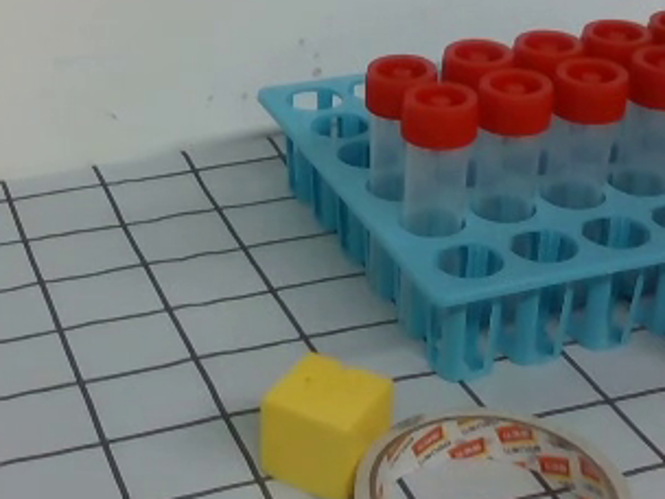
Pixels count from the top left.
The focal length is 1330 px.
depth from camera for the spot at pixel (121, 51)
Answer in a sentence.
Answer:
From the viewpoint of this photo, the spot at pixel (121, 51) is 65.8 cm away.
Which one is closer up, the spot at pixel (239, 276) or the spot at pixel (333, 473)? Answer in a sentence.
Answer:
In the comparison between the spot at pixel (239, 276) and the spot at pixel (333, 473), the closer to the camera is the spot at pixel (333, 473).
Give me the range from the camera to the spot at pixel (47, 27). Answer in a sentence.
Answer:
The spot at pixel (47, 27) appears at a camera distance of 63.7 cm.
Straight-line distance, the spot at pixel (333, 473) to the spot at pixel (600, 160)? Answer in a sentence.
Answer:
As the crow flies, the spot at pixel (333, 473) to the spot at pixel (600, 160) is 18.1 cm.
